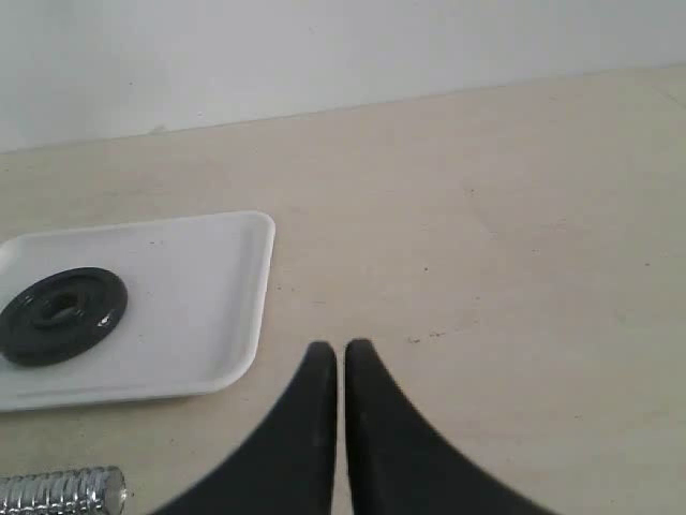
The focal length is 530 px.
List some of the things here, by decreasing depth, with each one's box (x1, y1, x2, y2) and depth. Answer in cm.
1. black round disc: [0, 267, 128, 366], 38.5 cm
2. white tray: [0, 211, 275, 411], 38.2 cm

